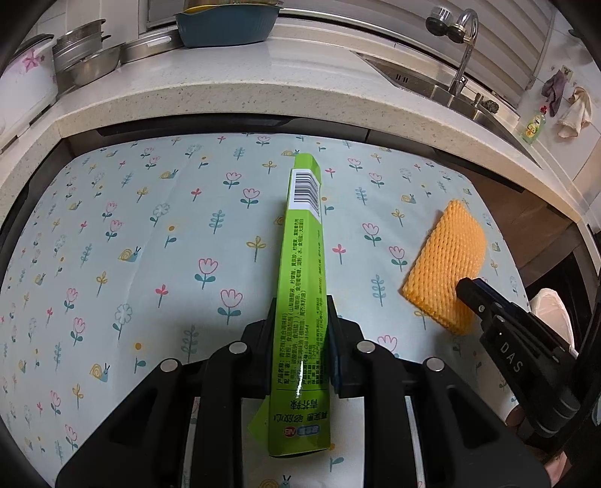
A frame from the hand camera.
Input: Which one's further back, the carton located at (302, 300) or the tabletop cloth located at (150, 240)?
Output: The tabletop cloth.
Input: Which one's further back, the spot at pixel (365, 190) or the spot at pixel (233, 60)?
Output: The spot at pixel (233, 60).
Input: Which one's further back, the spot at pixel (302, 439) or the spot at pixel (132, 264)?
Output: The spot at pixel (132, 264).
